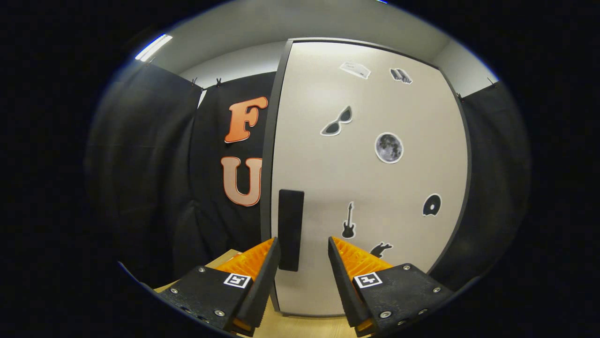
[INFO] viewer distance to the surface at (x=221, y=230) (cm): 81.9
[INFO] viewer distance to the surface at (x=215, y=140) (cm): 79.1
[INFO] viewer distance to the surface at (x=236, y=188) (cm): 77.7
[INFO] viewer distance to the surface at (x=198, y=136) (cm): 81.1
